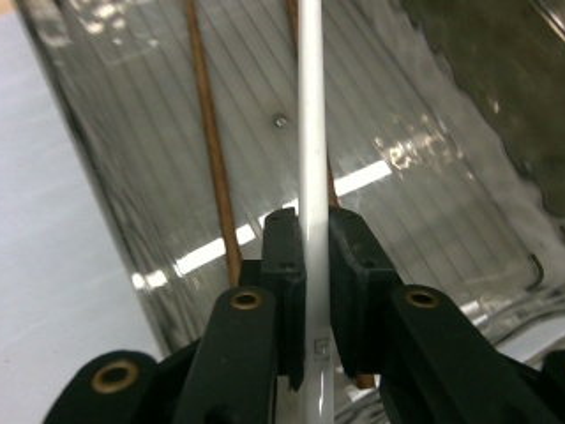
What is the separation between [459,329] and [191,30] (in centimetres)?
19.8

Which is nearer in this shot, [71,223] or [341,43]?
[71,223]

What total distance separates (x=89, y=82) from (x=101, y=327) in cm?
12.1

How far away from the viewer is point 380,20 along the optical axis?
207 millimetres

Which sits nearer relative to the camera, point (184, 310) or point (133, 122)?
point (184, 310)

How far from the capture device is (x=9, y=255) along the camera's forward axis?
0.550ft

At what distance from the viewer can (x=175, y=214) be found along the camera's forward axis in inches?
6.88

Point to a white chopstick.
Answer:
(311, 133)

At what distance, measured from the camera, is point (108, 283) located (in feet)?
0.547

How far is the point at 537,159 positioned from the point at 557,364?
12.5 cm

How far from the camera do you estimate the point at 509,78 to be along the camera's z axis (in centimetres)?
15.2

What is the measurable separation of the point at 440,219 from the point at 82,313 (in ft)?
0.549

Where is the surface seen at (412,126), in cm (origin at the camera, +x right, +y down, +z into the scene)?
(6.6, -4.4, 19.6)

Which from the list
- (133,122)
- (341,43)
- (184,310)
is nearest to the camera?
(184,310)

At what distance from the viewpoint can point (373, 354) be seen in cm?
7.8

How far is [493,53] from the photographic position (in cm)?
15.4

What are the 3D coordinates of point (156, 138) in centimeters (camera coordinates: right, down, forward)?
(-6.1, -3.6, 18.5)

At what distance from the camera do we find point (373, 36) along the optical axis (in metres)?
0.210
